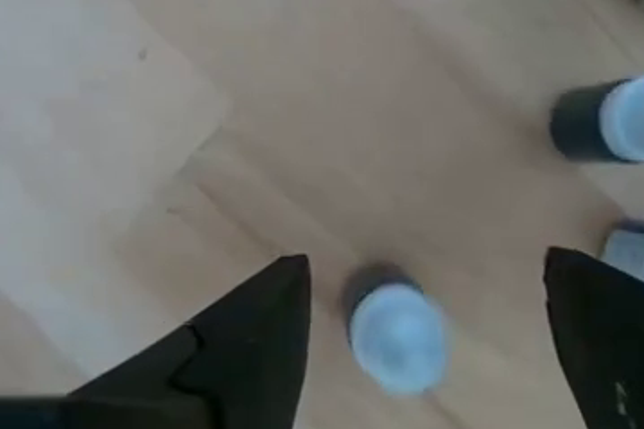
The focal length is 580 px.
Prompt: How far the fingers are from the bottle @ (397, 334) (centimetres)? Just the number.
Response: 1.4

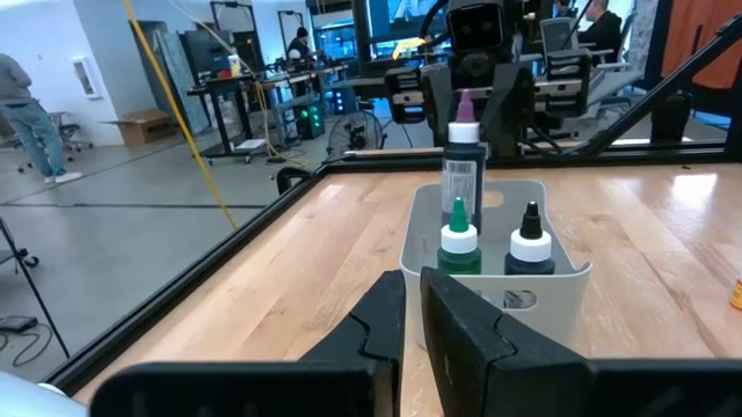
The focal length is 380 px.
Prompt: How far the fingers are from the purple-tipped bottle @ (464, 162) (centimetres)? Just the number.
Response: 20.6

